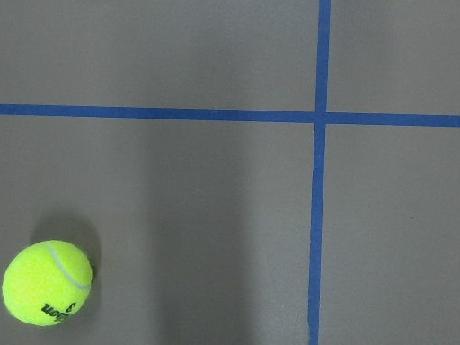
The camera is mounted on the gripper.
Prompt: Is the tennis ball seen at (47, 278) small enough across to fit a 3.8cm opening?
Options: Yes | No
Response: No

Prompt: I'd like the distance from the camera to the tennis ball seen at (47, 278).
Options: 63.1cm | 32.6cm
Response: 32.6cm

